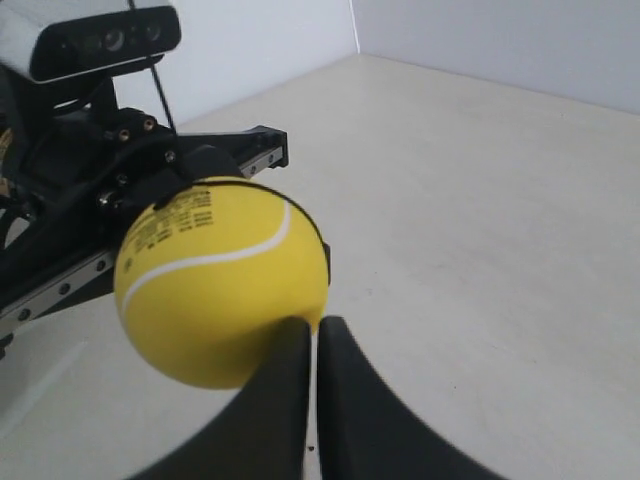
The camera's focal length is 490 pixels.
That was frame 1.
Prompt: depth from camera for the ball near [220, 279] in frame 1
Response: 11.4 cm

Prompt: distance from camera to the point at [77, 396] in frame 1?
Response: 38.9 cm

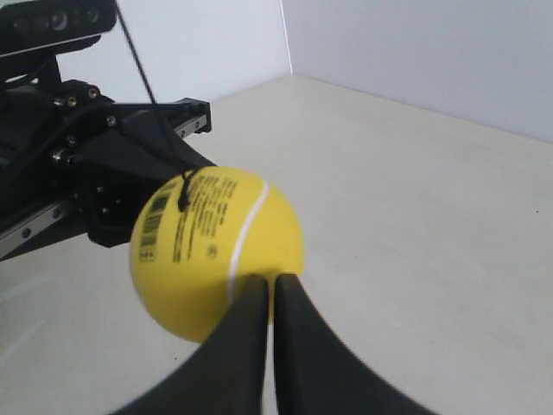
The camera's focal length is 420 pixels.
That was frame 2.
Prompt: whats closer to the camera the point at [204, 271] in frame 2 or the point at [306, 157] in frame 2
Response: the point at [204, 271] in frame 2

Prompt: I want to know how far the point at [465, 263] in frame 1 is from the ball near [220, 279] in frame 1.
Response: 33.7 cm

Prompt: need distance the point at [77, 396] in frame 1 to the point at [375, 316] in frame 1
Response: 24.1 cm

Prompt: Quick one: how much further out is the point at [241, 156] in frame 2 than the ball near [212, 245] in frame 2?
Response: 58.3 cm

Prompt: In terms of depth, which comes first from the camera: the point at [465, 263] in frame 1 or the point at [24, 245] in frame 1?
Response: the point at [24, 245] in frame 1

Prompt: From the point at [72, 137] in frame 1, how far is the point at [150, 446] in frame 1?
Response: 22.7 cm

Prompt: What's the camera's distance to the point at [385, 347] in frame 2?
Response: 33.1 cm

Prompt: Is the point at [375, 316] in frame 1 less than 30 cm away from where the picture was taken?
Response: no

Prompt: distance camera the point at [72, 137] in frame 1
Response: 20.4 cm

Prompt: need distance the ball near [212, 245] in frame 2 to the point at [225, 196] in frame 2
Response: 1.6 cm

